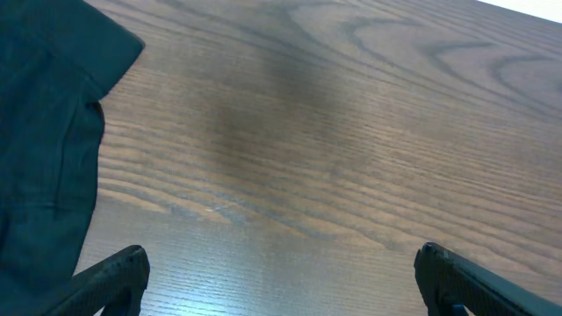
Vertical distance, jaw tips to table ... 19.5 centimetres
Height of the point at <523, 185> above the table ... 0.0 centimetres
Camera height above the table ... 29.4 centimetres
